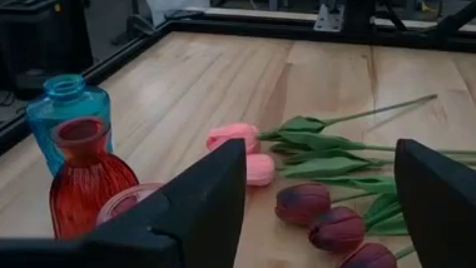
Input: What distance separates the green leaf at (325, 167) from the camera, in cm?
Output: The distance from the camera to the green leaf at (325, 167) is 40.7 cm.
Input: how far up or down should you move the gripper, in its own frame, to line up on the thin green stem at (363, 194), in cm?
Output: In the wrist camera image, the vertical offset of the thin green stem at (363, 194) from the gripper's pointing line is 16.7 cm down.
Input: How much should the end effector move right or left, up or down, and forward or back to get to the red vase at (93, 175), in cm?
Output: In the end effector's own frame, reaching the red vase at (93, 175) takes a move of 14.5 cm to the left, 9.4 cm down and 14.3 cm forward.
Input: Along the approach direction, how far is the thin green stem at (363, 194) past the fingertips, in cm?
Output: Along the gripper's pointing direction, the thin green stem at (363, 194) lies ahead of the fingertips by 22.9 cm.
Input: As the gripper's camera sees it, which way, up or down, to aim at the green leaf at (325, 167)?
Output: In the camera picture, the jaws need to travel toward the green leaf at (325, 167) by going down.
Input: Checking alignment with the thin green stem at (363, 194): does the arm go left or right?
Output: From the hand's current position, the thin green stem at (363, 194) is to the right.
